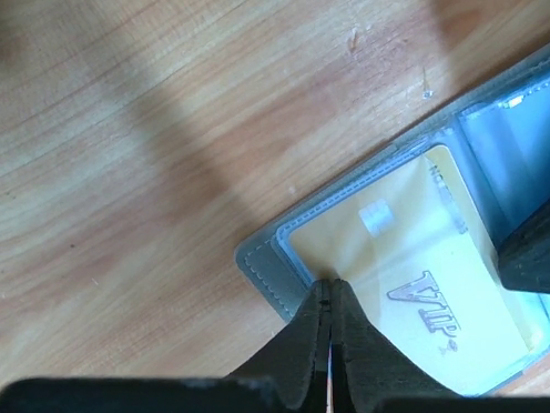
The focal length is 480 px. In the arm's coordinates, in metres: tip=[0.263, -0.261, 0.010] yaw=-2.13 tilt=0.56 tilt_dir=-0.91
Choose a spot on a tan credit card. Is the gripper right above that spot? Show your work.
Tan credit card: at (399, 240)
Spot straight below the gripper: (326, 282)
Gap right in the picture ≈ 0.021 m
Gap up in the picture ≈ 0.015 m
Picture right, in the arm's axes = (cos(yaw), sin(yaw)) = (cos(-2.13), sin(-2.13)) = (-0.531, -0.848)
Picture up, in the arm's axes = (-sin(yaw), cos(yaw)) = (0.848, -0.531)
Move = gap right · picture right + gap up · picture up = 0.021 · (-0.531, -0.848) + 0.015 · (0.848, -0.531) = (0.002, -0.026) m
Goal = tip + move = (0.263, -0.261) + (0.002, -0.026) = (0.265, -0.287) m
Length of the move = √(0.002² + (-0.026)²) = 0.026 m
Lined up (within 0.02 m)? 0.026 ≥ 0.02, so no
